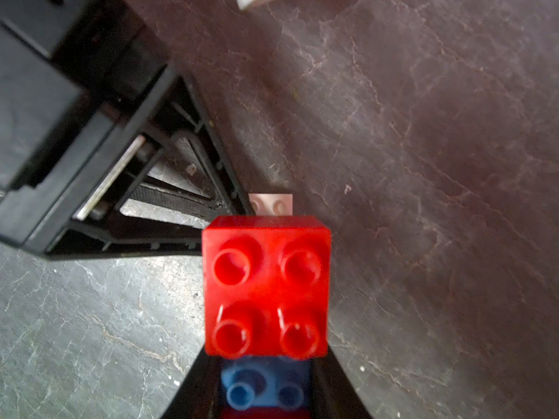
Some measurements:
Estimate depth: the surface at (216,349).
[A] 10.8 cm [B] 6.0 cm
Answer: [B] 6.0 cm
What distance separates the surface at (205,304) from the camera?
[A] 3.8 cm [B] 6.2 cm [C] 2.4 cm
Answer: [B] 6.2 cm
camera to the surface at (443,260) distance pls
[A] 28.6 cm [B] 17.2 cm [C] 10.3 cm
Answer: [B] 17.2 cm
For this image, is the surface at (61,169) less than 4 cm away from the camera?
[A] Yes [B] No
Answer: [B] No
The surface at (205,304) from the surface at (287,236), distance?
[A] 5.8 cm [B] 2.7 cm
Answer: [B] 2.7 cm
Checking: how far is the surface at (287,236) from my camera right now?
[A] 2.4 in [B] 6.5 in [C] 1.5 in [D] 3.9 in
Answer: [A] 2.4 in
